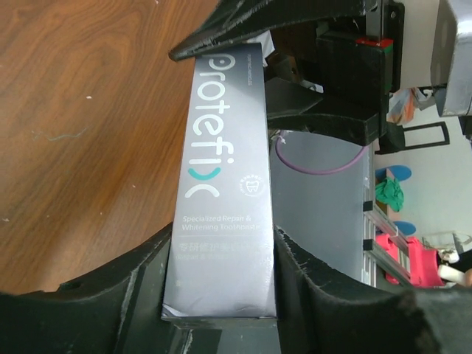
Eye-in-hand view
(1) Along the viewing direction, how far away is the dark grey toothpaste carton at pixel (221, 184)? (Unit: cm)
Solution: Somewhere near 13.2 centimeters.
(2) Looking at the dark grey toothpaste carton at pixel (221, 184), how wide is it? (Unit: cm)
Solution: Approximately 4.2 centimeters.
